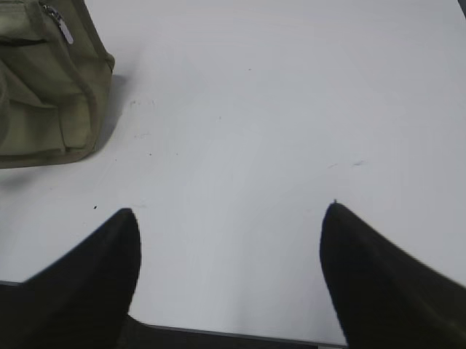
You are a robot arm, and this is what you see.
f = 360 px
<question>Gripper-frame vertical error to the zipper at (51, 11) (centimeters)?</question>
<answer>6.2 cm up</answer>
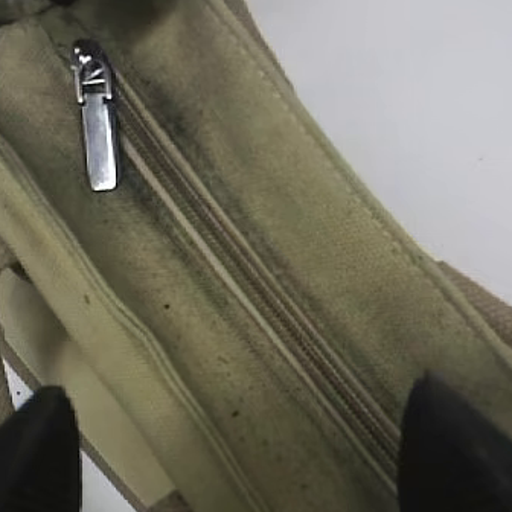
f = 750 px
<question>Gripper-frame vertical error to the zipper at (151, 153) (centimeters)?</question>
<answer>3.1 cm up</answer>
